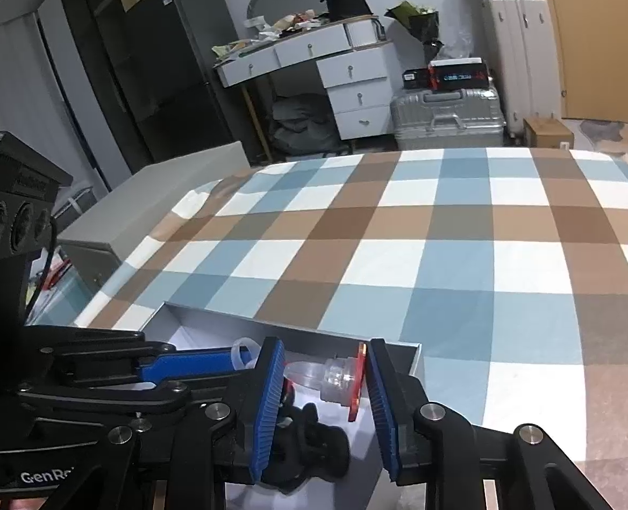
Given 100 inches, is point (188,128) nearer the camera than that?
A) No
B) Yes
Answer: B
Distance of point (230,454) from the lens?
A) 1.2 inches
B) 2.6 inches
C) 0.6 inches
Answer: B
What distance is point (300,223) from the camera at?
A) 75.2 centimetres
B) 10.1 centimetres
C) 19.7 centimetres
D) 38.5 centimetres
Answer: D
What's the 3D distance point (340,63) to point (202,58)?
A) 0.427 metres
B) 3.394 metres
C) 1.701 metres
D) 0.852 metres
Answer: D
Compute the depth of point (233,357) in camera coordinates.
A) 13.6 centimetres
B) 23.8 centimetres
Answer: A
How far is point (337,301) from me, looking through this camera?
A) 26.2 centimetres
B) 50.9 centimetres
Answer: A
